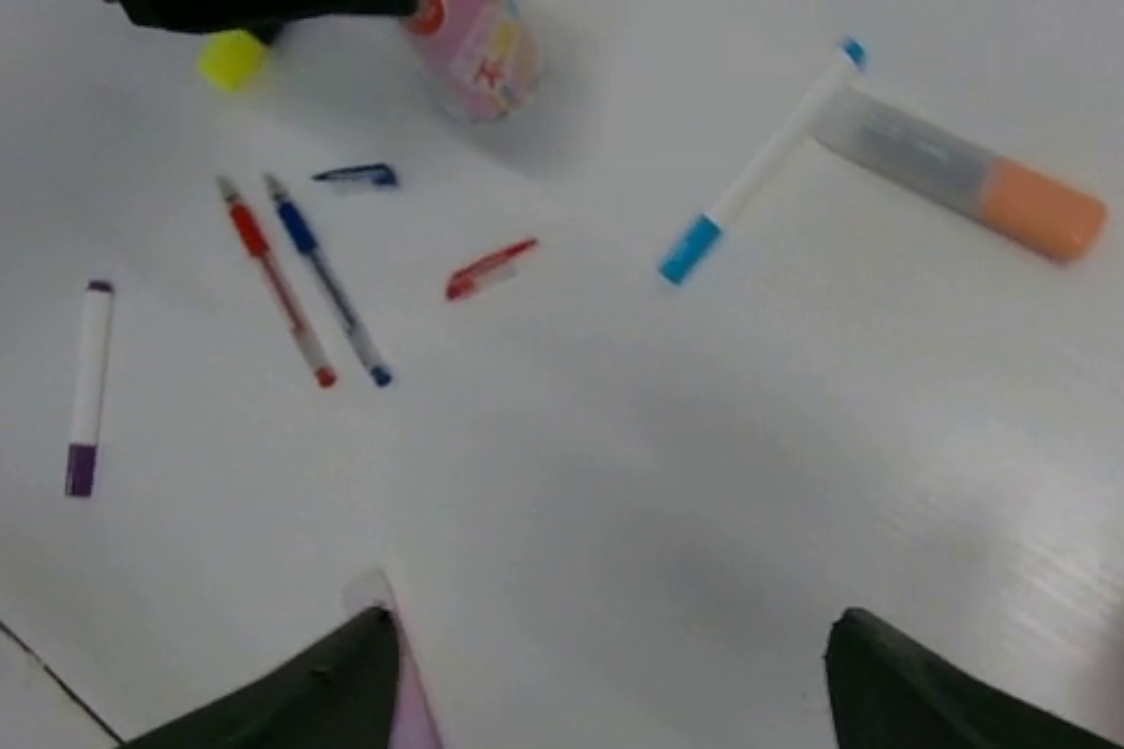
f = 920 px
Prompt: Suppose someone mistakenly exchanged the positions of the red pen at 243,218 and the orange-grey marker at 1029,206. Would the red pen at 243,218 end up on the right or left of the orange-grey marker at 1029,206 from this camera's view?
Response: right

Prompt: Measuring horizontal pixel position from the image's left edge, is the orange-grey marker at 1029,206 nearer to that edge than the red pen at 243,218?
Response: no

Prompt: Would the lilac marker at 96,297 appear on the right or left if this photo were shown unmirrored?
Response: left

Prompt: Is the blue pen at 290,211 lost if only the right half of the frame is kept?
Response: yes

